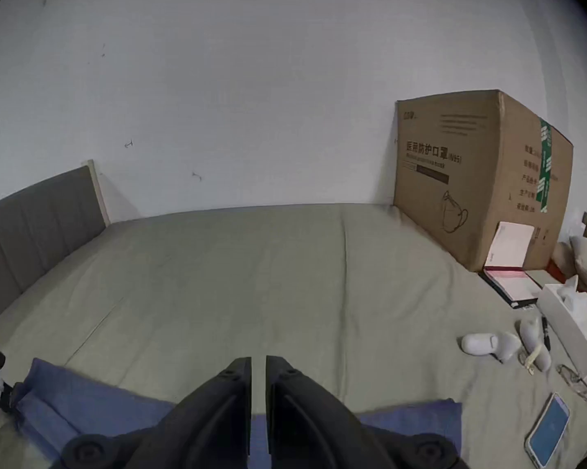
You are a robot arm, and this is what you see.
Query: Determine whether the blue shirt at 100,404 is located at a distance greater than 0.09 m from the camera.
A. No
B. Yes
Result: B
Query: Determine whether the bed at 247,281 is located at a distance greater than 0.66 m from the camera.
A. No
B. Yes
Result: A
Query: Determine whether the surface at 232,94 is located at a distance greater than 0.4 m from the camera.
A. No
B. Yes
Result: B
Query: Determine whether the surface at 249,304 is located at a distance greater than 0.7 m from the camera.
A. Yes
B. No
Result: B
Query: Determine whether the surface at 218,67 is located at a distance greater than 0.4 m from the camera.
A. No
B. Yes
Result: B
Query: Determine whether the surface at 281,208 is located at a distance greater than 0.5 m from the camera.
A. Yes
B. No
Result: A
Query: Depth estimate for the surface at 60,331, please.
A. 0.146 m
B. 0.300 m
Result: B
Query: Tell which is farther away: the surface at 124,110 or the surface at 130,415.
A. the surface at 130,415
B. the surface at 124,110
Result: B
